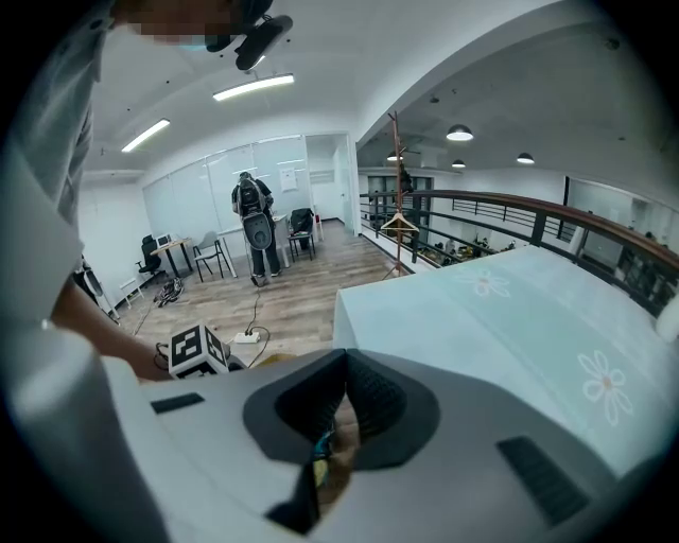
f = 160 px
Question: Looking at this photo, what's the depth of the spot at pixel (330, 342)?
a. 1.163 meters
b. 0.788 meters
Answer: a

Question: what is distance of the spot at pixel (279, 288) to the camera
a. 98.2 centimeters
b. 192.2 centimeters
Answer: b

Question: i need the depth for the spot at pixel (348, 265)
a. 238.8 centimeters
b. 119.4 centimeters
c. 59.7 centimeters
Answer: a

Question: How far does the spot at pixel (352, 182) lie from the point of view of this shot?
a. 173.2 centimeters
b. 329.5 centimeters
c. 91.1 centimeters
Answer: b

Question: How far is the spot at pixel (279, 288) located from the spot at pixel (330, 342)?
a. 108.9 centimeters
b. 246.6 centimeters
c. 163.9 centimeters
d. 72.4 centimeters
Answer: a

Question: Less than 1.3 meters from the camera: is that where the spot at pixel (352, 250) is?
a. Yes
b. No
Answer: b

